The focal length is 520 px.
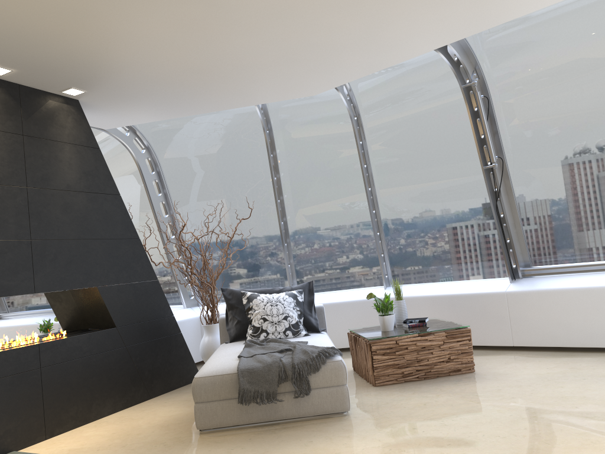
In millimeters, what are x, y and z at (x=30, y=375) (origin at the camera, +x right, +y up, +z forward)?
(-2130, -1163, 4102)

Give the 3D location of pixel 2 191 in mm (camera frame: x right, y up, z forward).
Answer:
(-2347, 280, 4102)

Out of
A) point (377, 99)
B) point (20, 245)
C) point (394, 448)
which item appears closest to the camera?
point (394, 448)

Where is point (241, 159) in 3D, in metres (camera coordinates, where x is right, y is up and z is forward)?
(-0.80, 0.88, 6.86)

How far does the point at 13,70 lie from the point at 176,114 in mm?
1807

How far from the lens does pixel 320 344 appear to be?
4.55 m

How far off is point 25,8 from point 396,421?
3600 millimetres

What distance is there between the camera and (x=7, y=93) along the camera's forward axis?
425 centimetres

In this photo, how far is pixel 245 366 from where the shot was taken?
387 centimetres

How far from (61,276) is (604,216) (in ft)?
16.9

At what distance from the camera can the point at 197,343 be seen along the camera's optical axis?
6790 millimetres

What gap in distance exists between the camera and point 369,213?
270 inches

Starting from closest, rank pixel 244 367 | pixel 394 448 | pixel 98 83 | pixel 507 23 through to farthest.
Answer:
pixel 394 448 < pixel 244 367 < pixel 98 83 < pixel 507 23

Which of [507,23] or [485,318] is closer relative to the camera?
[507,23]

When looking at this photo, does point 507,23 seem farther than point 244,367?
Yes

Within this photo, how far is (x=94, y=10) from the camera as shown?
3339 millimetres

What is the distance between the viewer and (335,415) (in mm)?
3885

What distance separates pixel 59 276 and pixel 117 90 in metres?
1.73

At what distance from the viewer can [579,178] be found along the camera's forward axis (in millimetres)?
5273

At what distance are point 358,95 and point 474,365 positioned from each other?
3.33 metres

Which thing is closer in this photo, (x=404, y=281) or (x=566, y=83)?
(x=566, y=83)

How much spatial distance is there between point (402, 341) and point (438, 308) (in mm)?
1499

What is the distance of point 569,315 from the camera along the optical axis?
5133 millimetres
